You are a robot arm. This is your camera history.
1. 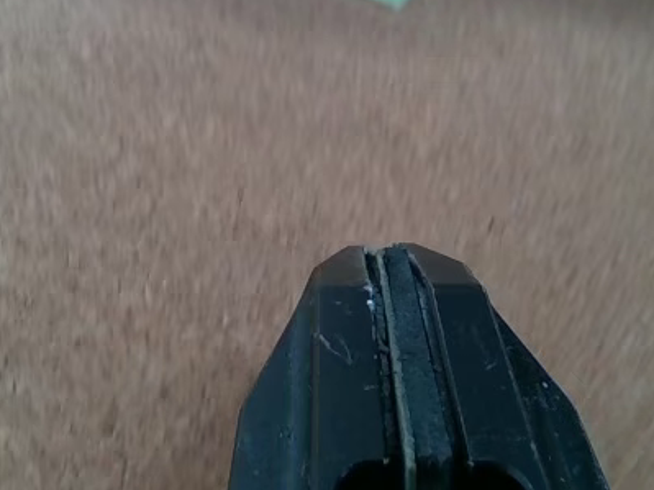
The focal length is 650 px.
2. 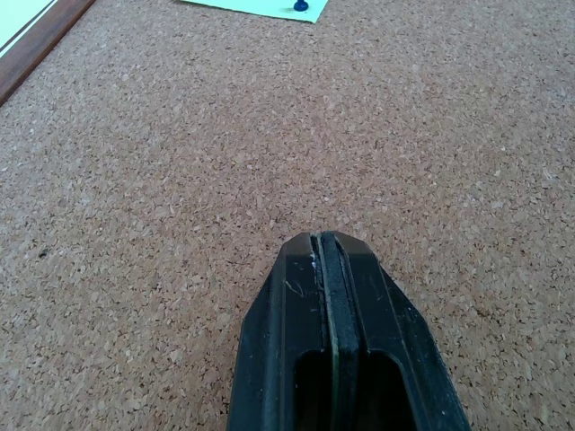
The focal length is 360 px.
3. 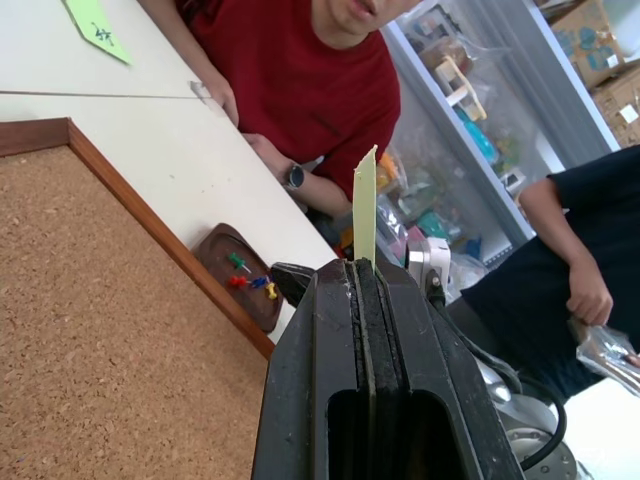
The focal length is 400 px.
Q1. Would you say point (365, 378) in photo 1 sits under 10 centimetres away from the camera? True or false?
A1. True.

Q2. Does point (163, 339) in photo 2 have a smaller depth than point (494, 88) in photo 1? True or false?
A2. True.

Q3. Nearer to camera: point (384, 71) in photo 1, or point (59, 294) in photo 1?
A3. Point (59, 294) in photo 1.

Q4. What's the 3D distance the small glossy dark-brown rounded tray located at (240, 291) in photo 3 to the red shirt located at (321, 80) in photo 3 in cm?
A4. 55.3 centimetres.

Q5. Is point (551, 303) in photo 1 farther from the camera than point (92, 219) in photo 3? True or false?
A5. False.

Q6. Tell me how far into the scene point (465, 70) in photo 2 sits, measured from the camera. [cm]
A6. 15.4 centimetres.

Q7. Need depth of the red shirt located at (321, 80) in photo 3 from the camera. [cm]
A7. 74.2 centimetres.

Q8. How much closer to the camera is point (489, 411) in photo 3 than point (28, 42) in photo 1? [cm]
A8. 11.3 centimetres.

